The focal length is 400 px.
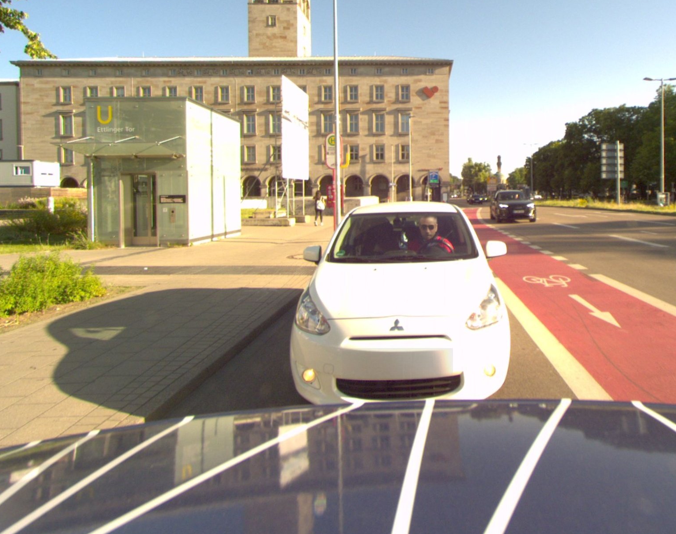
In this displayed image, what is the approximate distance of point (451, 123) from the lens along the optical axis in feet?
169

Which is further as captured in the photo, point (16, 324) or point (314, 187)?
point (314, 187)

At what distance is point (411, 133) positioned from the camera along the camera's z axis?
173 ft

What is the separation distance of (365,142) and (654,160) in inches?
1541

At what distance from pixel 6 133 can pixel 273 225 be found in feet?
224

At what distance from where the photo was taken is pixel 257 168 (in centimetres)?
5831

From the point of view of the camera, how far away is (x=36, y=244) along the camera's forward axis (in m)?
15.1

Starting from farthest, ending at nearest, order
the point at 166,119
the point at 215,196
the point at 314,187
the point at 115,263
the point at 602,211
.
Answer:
1. the point at 314,187
2. the point at 602,211
3. the point at 215,196
4. the point at 166,119
5. the point at 115,263

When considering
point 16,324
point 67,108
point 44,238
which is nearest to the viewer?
point 16,324

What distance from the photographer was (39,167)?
52478 millimetres

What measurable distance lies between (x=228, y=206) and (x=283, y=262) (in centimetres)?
561

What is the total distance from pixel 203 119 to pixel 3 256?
5.82m

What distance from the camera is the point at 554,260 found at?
342 inches

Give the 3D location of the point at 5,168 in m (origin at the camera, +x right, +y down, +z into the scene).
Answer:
(-35.35, -11.45, 52.74)

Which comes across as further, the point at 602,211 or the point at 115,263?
the point at 602,211

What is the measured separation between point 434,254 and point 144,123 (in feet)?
35.4

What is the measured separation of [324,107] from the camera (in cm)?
5460

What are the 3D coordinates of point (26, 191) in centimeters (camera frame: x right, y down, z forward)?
(-3198, -861, 5089)

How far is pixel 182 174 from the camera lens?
12350 millimetres

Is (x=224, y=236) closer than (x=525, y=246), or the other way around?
(x=525, y=246)

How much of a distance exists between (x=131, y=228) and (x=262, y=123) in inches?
1872

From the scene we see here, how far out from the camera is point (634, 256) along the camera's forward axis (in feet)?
27.8

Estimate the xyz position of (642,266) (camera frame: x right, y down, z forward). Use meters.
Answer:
(6.44, 0.09, 7.44)
